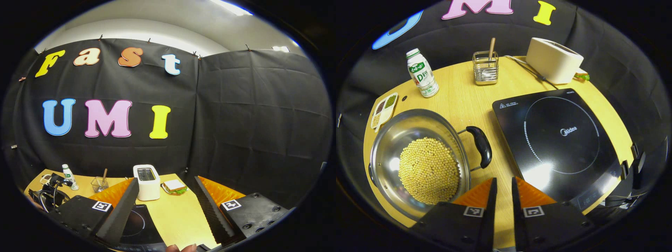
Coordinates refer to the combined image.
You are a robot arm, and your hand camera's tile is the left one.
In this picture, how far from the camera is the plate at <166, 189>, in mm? 592 mm
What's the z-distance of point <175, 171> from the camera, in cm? 112.2 cm
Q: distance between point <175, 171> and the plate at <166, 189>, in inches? 21.6 in
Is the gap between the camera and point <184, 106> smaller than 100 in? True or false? true
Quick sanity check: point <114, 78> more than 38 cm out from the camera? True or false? true
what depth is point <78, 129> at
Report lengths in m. 0.697 m
